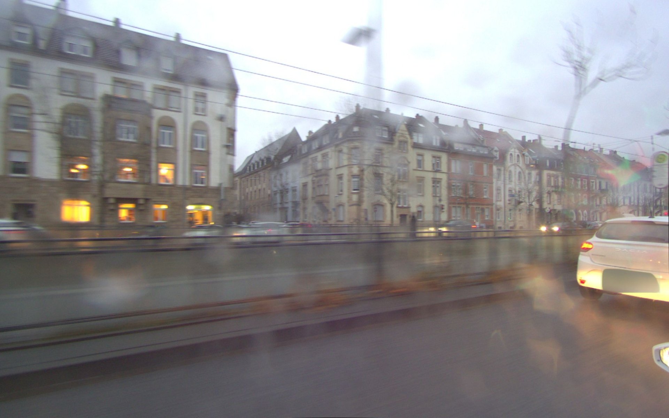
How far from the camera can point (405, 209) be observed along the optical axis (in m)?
48.0

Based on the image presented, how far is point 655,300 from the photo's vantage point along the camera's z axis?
15.3ft

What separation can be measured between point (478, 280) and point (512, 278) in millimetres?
938

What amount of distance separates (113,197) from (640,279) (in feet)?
117

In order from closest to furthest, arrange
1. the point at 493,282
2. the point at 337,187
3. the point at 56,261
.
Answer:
the point at 493,282 < the point at 56,261 < the point at 337,187

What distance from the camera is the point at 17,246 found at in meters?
12.6

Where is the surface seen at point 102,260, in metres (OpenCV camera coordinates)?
(-7.81, 1.56, 11.42)

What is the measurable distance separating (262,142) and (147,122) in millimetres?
11918

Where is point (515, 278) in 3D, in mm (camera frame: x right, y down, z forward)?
(3654, 1331, 7045)

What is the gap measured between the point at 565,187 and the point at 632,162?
6559 millimetres

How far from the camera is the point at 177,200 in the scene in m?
33.6

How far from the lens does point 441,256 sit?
6.07m

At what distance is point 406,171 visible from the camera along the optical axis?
48.5 m

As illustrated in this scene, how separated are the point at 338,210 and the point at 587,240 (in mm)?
42233

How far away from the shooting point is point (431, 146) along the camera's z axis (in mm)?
51196

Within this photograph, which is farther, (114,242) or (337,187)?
(337,187)

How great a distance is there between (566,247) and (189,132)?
1378 inches

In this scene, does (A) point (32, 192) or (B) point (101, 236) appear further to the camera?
(A) point (32, 192)

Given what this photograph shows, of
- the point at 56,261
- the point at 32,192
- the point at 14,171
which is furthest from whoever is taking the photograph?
the point at 14,171

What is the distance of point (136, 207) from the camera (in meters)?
31.9

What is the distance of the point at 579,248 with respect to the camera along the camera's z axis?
5.49 meters

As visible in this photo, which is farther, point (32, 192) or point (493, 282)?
point (32, 192)

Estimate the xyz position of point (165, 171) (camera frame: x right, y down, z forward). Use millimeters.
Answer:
(-16697, -3738, 33354)
